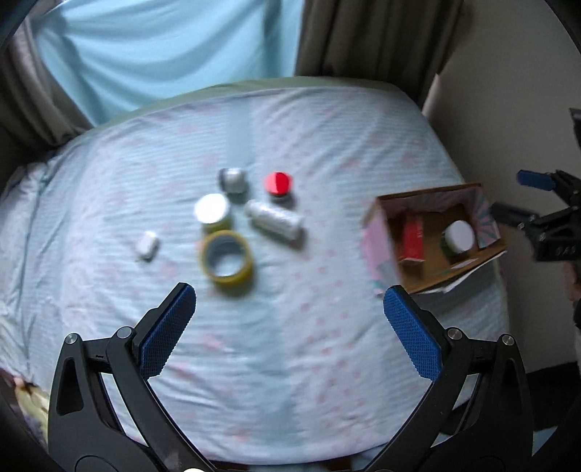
what is distance of the bed at [291, 363] to the camera
(A) 338 mm
(B) 581 mm
(C) 197 mm
(D) 114 mm
(A)

what is distance of pixel [308, 320] to the camera
(A) 373 mm
(B) 744 mm
(C) 1485 mm
(A)

what is distance of pixel [181, 227] to the camera
(A) 791 mm
(B) 1419 mm
(C) 441 mm
(C)

what is distance of pixel [267, 260] to the camera
(A) 418 mm
(B) 735 mm
(C) 238 mm
(D) 135 mm
(A)

what is distance of pixel [420, 145] to the camera
(A) 810 mm
(B) 357 mm
(C) 538 mm
(D) 1219 mm
(C)

what is distance of pixel [378, 337] to the camera
(A) 643 mm
(B) 351 mm
(B)

Does pixel [364, 241] or pixel [122, 112] sit farther from the camera?
(A) pixel [122, 112]
(B) pixel [364, 241]
(A)

Based on this photo, what's the distance between pixel [181, 227] and the bed at [291, 363]?
(A) 568 mm
(B) 348 mm
(C) 927 mm
(D) 213 mm
(B)

